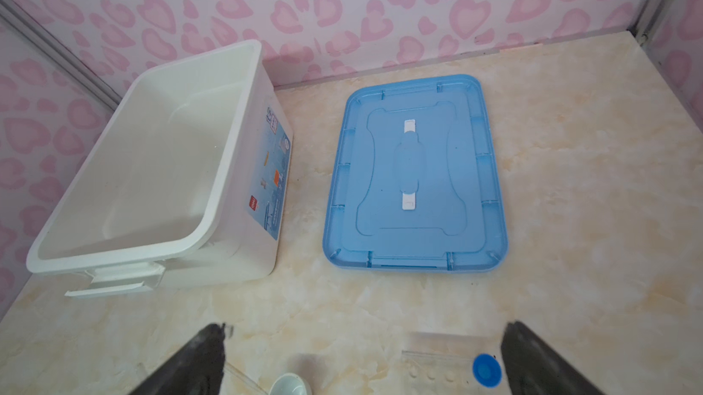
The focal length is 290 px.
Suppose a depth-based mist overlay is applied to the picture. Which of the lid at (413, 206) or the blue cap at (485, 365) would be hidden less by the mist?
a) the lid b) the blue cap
b)
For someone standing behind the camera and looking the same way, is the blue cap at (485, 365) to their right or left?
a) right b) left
a)
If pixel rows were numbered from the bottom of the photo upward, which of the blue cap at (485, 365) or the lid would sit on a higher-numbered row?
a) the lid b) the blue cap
a)
